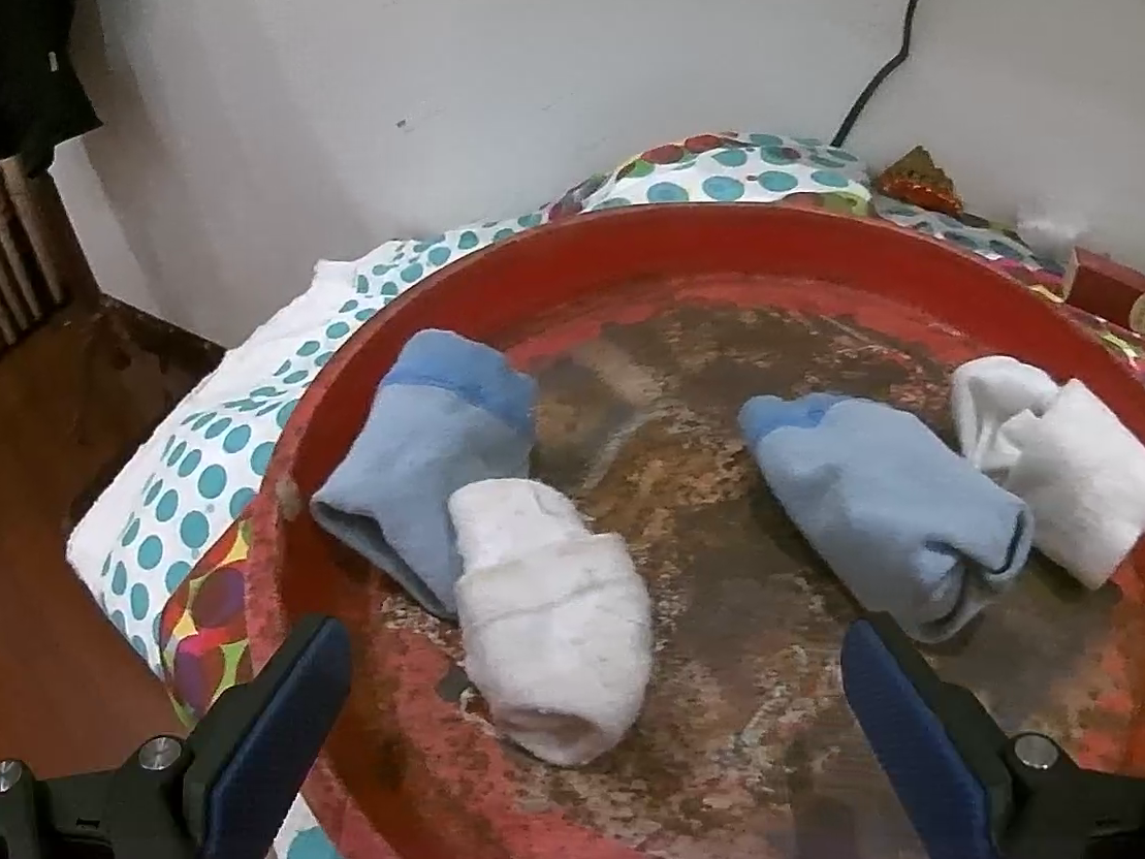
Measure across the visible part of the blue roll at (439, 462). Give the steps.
Physical size ≈ 7.3 cm
Edges: (377, 567), (503, 355)
Apparent size = √((503 - 377)² + (567 - 355)²) = 247 px
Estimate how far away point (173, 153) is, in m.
0.859
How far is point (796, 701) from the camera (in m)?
0.154
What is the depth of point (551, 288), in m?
0.285
